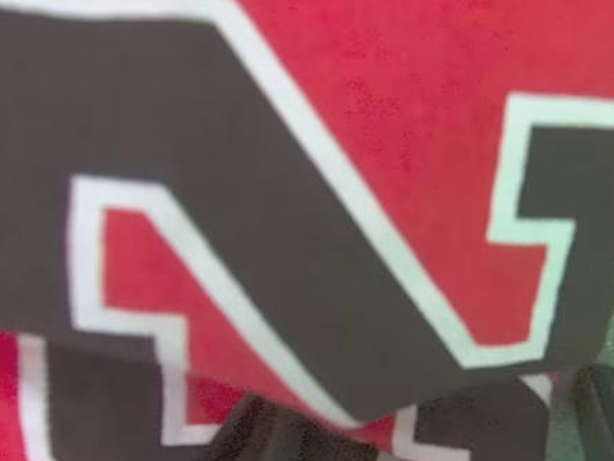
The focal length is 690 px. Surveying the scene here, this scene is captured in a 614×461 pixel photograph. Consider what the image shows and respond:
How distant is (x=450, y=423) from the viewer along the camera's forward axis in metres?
0.087

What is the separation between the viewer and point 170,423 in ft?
0.326

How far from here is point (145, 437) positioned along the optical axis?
10.0 cm

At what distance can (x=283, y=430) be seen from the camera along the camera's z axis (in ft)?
0.294

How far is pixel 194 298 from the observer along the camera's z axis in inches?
2.77

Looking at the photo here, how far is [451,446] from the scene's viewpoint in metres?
0.087
